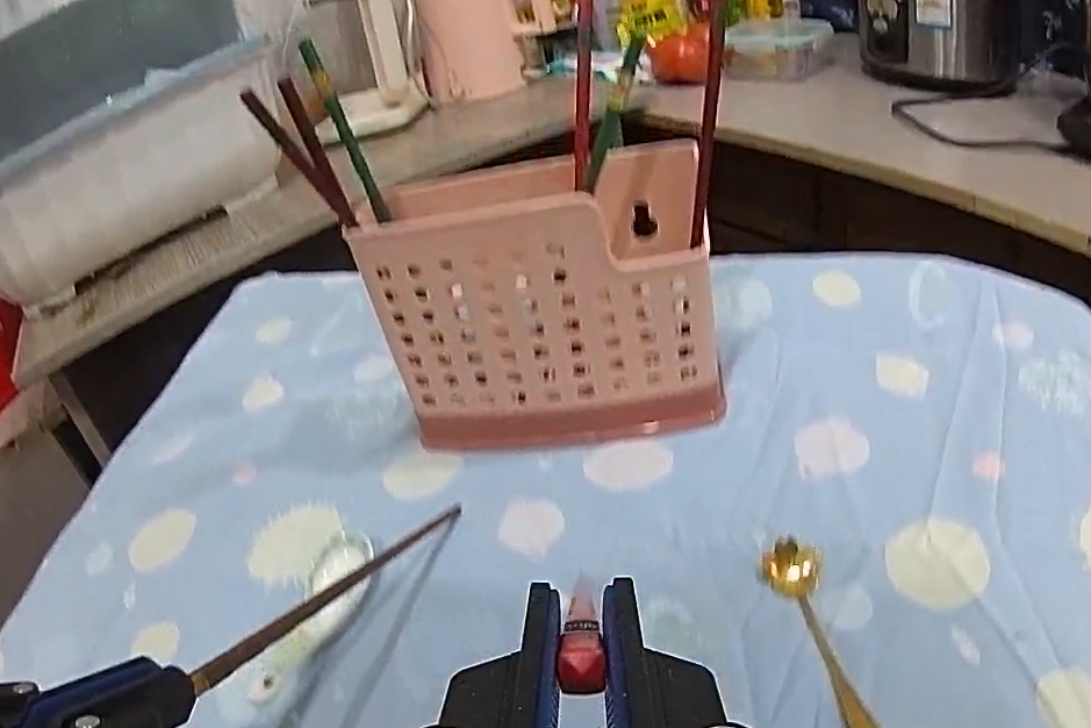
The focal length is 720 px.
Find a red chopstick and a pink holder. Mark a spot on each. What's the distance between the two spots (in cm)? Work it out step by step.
Red chopstick: pixel (718, 22), depth ~ 31.7 cm
Pink holder: pixel (537, 312), depth ~ 36.7 cm
Gap across the image ~ 17.1 cm
Depth gap = 36.7 - 31.7 = 5.0 cm
Distance = sqrt(gap across the image**2 + depth gap**2) = sqrt(17.1**2 + 5.0**2) = 17.8 cm
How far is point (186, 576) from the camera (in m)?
0.375
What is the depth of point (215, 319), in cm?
60.8
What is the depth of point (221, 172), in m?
0.682
